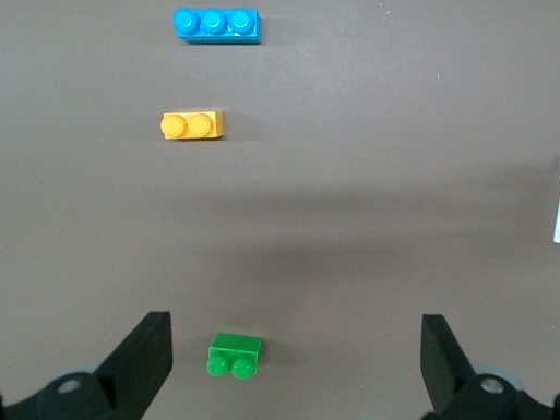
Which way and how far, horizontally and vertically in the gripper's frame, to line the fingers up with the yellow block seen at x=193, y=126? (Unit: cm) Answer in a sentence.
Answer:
In the gripper's frame, pointing the fingers straight at the yellow block seen at x=193, y=126 calls for a shift of 14.4 centimeters to the left and 7.6 centimeters up.
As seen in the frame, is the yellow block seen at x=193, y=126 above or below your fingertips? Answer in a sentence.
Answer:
The yellow block seen at x=193, y=126 appears above the fingertips in the frame.
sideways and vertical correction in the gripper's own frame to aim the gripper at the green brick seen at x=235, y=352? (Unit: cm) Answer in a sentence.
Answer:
To center the green brick seen at x=235, y=352 on the tool axis, the gripper moves 10.5 centimeters to the left and 21.1 centimeters down.
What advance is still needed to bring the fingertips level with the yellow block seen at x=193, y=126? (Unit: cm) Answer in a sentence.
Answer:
Depth-wise, along the approach, the yellow block seen at x=193, y=126 lies in front of the fingers by 33.6 centimeters.
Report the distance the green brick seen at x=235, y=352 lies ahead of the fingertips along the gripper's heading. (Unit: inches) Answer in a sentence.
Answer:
The gripper's remaining advance to be level with the green brick seen at x=235, y=352 is 13.9 inches.
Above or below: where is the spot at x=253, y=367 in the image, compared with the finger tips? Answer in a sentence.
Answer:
In the image, the spot at x=253, y=367 is below the finger tips.
